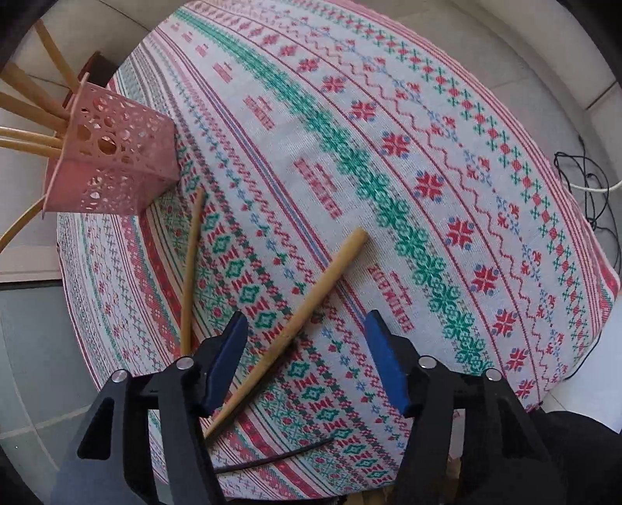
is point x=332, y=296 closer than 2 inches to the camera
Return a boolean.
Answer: False
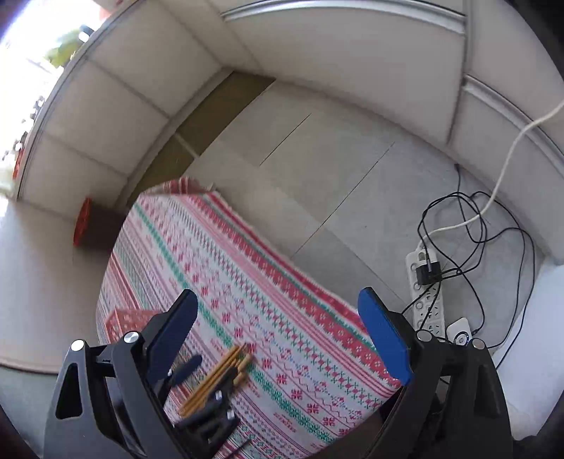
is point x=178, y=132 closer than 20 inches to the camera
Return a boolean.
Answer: False
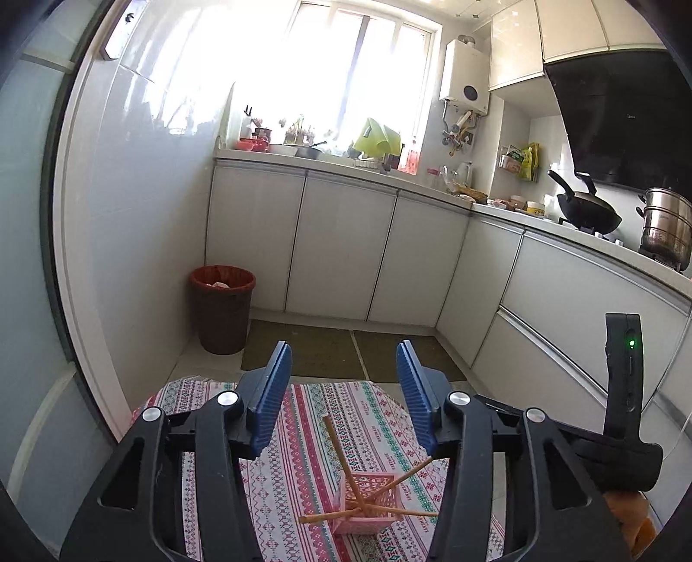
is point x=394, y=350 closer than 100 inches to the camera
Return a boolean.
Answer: True
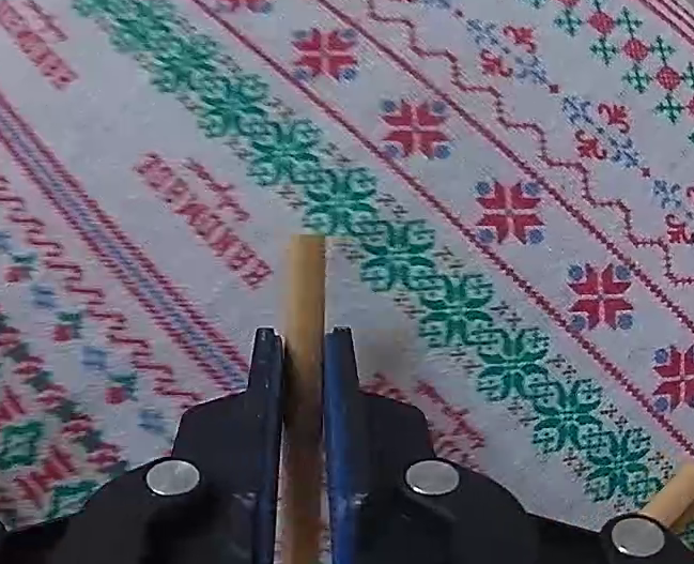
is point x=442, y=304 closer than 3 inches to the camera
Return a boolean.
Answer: False
